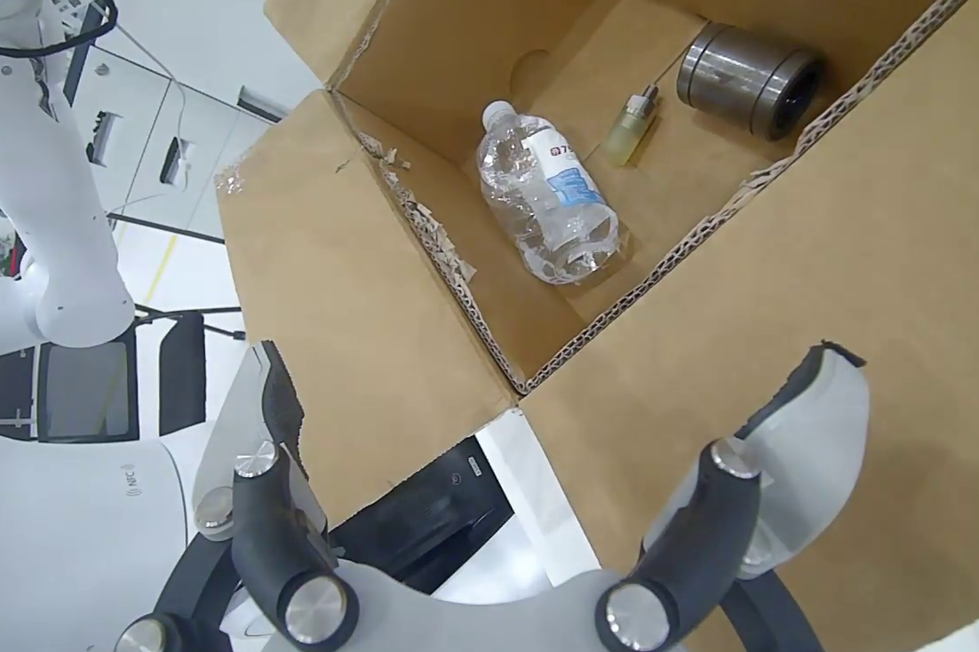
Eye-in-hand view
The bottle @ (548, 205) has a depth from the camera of 34 centimeters.
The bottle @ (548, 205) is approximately 8 centimeters in width.
